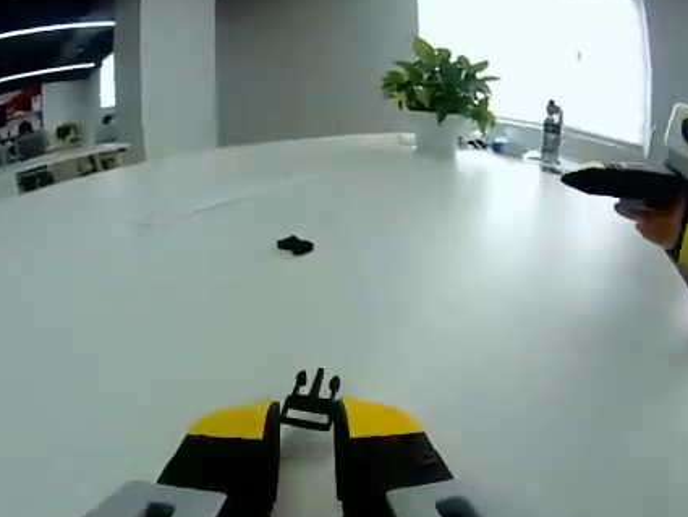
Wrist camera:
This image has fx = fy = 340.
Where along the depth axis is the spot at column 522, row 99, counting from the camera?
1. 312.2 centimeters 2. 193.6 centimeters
2

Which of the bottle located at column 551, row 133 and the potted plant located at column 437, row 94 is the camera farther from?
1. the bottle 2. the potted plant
1

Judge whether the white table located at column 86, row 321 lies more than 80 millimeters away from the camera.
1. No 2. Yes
2

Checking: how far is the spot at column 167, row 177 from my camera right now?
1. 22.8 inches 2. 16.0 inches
1

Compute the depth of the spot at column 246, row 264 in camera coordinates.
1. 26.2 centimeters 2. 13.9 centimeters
1

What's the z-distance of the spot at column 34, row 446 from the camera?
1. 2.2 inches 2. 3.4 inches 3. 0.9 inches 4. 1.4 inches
2

